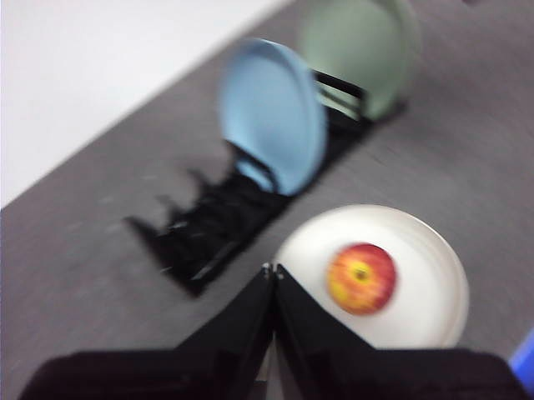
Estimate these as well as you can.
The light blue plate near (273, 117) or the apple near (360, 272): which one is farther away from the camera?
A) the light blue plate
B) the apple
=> A
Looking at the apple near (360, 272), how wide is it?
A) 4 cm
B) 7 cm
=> B
